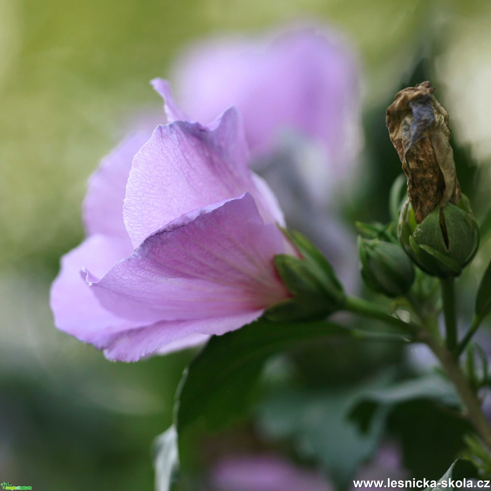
Please report the distance between the lens and the green flower bud at pixel (440, 238). (in mm)
Answer:
159
What distance separates the green flower bud at pixel (440, 238) from the green leaf at pixel (237, 369), in mm?
Answer:
70
Tell me by how much point (373, 152) is farther from the camera than the green leaf at pixel (237, 369). (in mm)
Answer:
51
Based on this photo, what's the distance between point (373, 152) and the green stem at pixel (450, 312), in mm?
Answer:
94
Report the point-to-point distance between point (180, 311) and point (466, 241). (in mm)
Answer:
59
I need to know: is the green stem at pixel (450, 312) over 130mm from the camera? Reply YES or NO.
Answer:
YES
Can you tell if point (172, 186) is more than 90mm away from the camera? Reply YES or NO.
Answer:
YES
If I'm looking through this camera, how far away is point (180, 311), in mm?
Answer:
172
